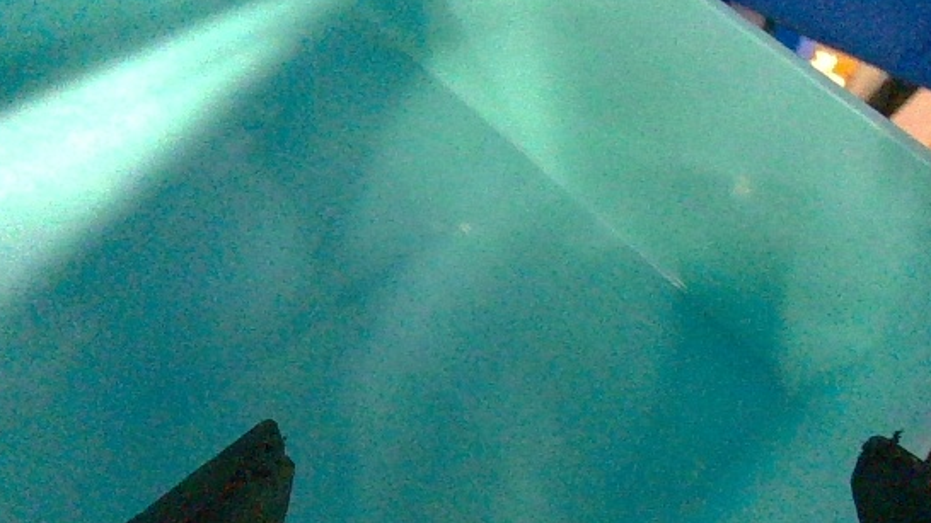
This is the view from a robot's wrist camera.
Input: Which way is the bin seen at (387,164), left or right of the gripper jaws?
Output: left
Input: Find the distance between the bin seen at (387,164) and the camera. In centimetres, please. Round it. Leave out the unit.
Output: 26
